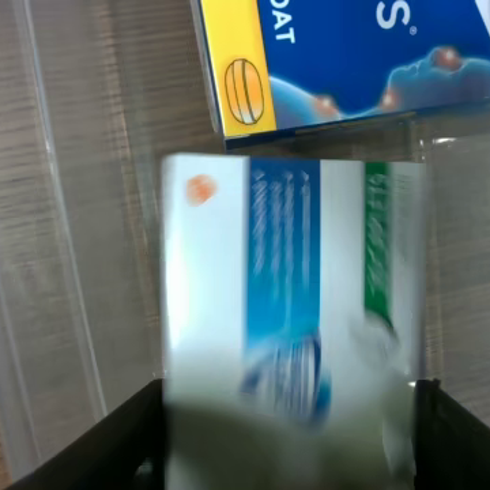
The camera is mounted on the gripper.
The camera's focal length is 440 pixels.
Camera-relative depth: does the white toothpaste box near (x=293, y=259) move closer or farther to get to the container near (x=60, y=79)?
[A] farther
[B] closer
A
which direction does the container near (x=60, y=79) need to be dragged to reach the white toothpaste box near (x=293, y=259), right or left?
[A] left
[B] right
B
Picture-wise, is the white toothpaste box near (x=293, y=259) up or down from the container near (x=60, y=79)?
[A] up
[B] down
B
